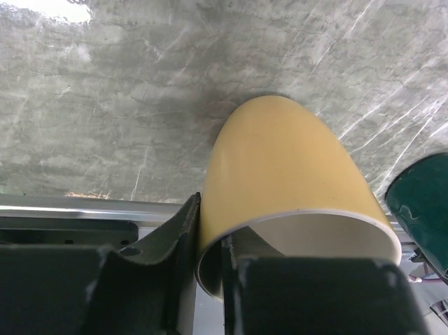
[INFO] 3D distance between the dark teal green cup at <424, 203> and the yellow cup at <280, 168>: 22.0 cm.
[INFO] foreground pick, the dark teal green cup at <424, 203> vs the yellow cup at <280, 168>: The yellow cup.
[INFO] viewer distance to the surface at <116, 225>: 21.6 cm.
[INFO] closer to camera (the surface at <413, 204> vs the surface at <26, 219>): The surface at <26, 219>.
